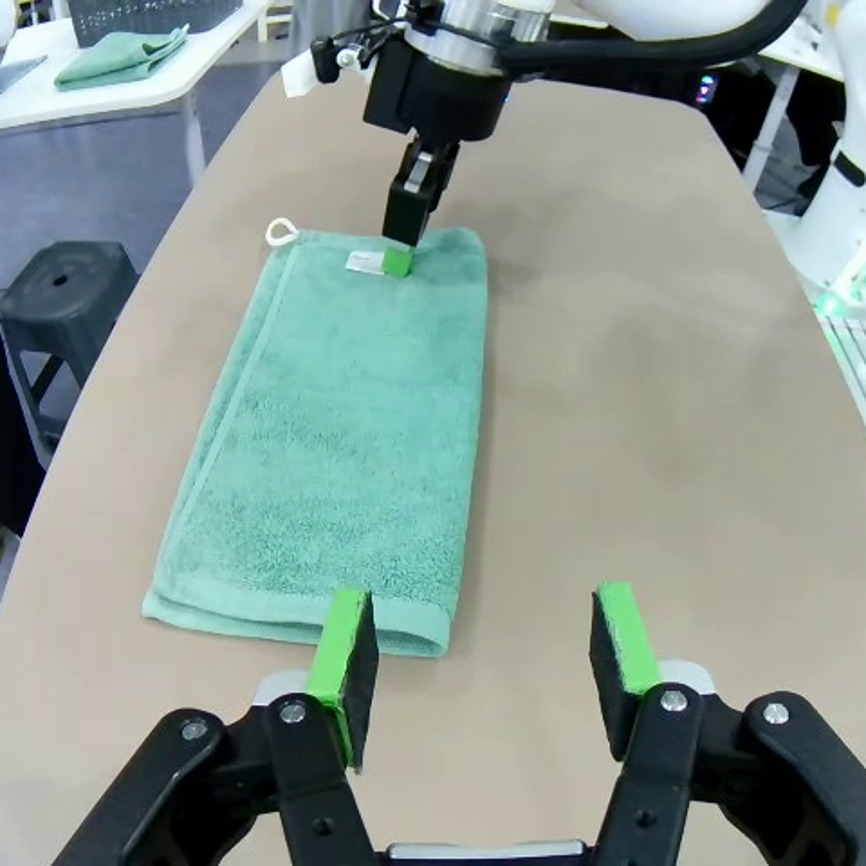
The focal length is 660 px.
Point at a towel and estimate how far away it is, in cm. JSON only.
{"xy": [327, 482], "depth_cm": 38.5}
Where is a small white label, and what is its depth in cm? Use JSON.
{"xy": [367, 262], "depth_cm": 51.1}
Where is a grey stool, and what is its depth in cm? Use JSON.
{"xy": [62, 305], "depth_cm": 108.8}
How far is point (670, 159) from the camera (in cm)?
69.5
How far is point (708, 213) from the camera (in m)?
0.63
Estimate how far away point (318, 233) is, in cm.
53.2
